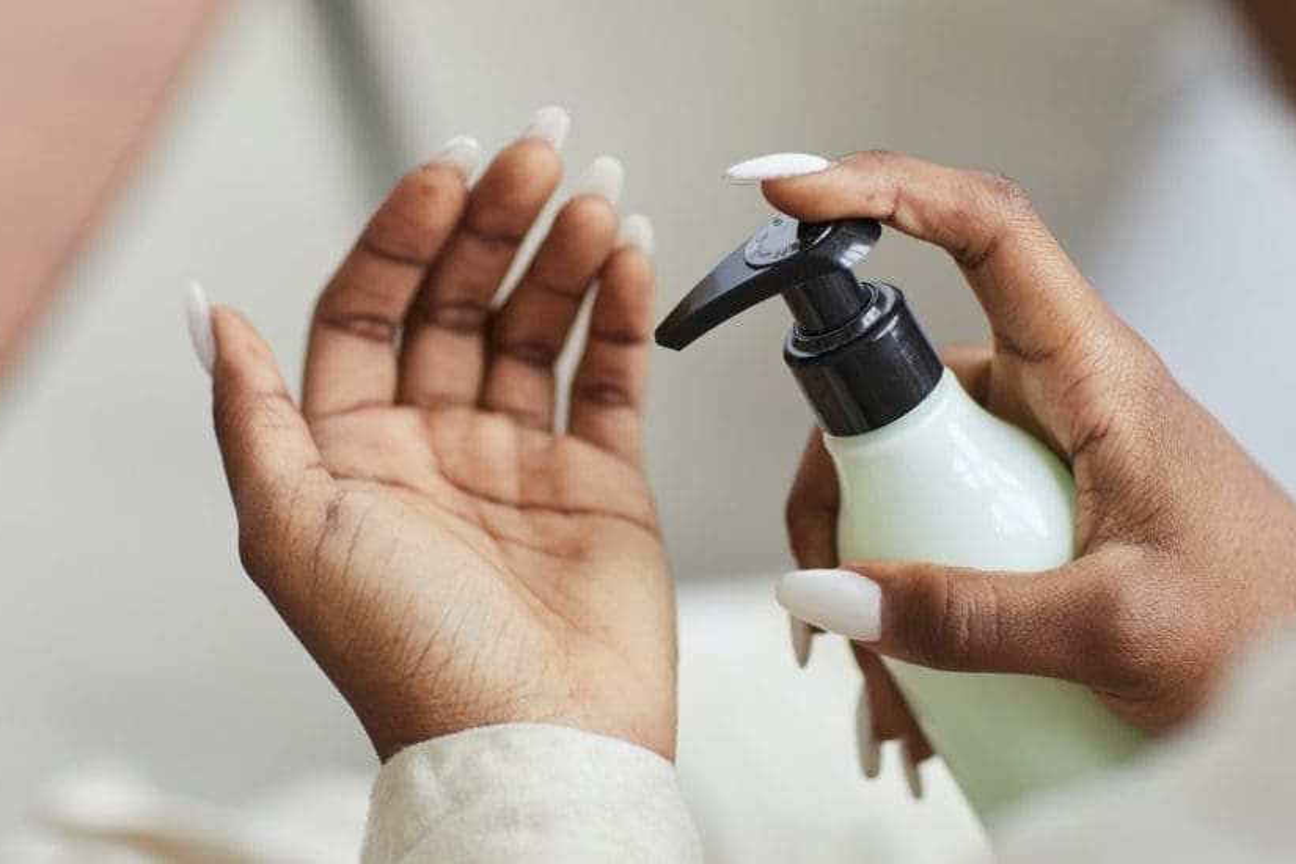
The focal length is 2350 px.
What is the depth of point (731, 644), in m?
0.832
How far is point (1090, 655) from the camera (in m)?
0.559
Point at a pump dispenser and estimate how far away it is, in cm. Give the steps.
Pixel: (919, 492)
Edges: (778, 220), (1070, 775)
Apparent size = √((1070 - 778)² + (775 - 220)²) = 627 px
Real size ≈ 15.0 cm
Distance = focal length · real size / apparent size = 2350 · 15.0 / 627 = 56.2 cm
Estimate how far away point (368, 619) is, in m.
0.589
